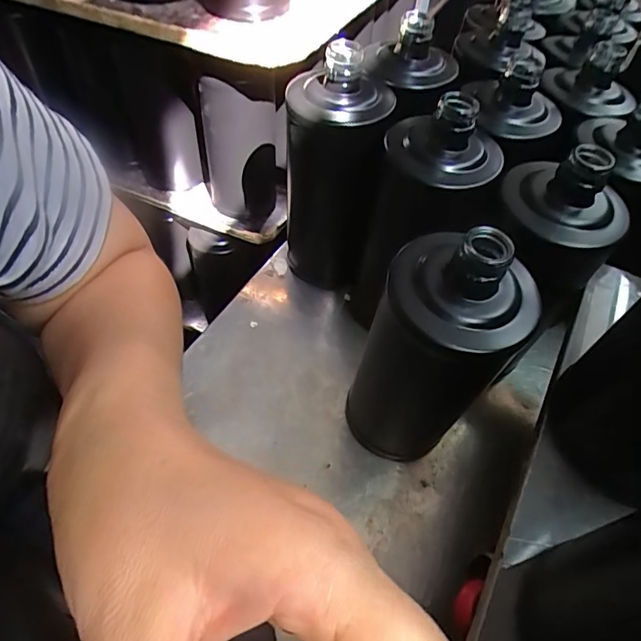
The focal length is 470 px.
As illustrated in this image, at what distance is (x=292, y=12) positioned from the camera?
0.467 metres

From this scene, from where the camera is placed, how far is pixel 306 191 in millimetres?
388

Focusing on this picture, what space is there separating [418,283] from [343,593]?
0.175 m

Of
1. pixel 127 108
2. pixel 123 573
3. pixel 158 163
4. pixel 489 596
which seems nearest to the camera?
pixel 123 573

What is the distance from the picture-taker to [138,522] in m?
0.114

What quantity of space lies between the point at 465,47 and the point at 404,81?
0.057 meters

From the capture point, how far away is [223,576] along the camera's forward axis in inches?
4.20

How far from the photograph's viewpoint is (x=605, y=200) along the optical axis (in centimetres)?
27.4

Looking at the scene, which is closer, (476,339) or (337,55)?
(476,339)

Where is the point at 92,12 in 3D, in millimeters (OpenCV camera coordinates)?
(-207, -280, 425)

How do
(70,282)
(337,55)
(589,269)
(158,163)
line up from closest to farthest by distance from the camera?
(70,282) < (589,269) < (337,55) < (158,163)

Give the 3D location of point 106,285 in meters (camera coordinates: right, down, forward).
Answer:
(-0.115, -0.019, 0.251)

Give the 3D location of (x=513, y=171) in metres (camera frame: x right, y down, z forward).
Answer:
(0.123, -0.096, 0.300)

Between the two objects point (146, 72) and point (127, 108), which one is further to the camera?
point (127, 108)

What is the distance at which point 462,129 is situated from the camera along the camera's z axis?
288 millimetres

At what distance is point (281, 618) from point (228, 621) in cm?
1.3

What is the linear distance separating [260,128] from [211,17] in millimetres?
116

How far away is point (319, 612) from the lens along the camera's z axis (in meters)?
0.100

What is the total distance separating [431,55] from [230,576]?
0.356 m

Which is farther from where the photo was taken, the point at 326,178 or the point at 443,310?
the point at 326,178

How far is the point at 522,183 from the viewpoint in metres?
0.292

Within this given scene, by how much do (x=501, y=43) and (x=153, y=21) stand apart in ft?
0.966

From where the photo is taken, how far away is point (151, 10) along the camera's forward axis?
0.426 m
